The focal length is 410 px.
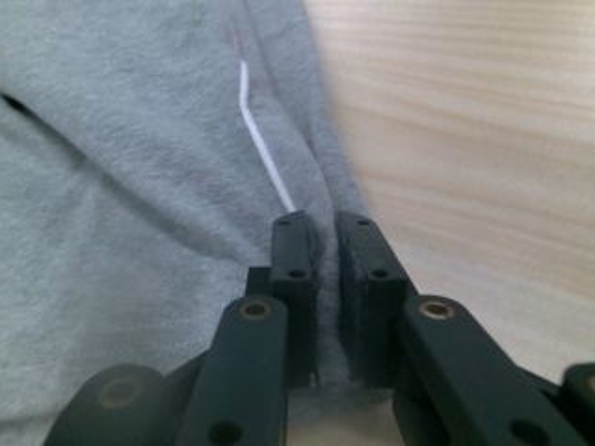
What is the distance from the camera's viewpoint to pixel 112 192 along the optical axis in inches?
5.68

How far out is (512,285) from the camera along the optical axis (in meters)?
0.11

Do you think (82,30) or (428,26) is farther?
(82,30)

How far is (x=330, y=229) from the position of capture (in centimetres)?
9.9

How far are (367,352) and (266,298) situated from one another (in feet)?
0.07

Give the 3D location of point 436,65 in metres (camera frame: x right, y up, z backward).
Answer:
(0.052, 0.059, -0.152)

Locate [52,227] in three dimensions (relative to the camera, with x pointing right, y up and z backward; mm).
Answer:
(-87, -2, -140)

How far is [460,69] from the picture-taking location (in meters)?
0.15

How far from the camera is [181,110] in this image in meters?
0.16

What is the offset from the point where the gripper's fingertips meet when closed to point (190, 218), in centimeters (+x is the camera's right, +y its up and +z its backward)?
(-3.6, 0.8, -0.2)

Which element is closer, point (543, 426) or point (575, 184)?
point (543, 426)

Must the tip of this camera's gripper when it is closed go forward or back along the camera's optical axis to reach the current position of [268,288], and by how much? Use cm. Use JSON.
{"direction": "back", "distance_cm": 3.4}

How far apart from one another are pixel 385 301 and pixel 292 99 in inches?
3.81

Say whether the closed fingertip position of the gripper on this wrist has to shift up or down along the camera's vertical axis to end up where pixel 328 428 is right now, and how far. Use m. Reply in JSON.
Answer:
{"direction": "down", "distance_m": 0.035}

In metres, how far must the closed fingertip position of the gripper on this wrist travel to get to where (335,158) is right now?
0.03

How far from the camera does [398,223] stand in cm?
12.3

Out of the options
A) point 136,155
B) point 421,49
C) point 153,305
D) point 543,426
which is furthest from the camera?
point 421,49

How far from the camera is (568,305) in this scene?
0.334 feet

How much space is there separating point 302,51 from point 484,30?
7.0 centimetres

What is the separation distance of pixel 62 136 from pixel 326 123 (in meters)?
0.12

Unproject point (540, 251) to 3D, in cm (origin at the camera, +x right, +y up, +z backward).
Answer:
(6.5, -0.8, -11.0)

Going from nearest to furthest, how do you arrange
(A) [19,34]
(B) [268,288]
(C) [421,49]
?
(B) [268,288]
(C) [421,49]
(A) [19,34]

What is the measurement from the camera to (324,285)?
0.305 ft

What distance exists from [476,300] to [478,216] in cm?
2.6

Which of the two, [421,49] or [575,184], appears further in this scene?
[421,49]

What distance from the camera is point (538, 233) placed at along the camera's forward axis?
113 millimetres

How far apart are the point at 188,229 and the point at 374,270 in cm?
6.0
